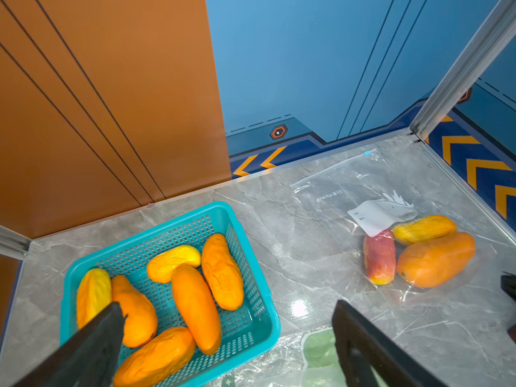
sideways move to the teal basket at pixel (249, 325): Right: 4.1 centimeters
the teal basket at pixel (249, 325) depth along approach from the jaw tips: 20.8 centimeters
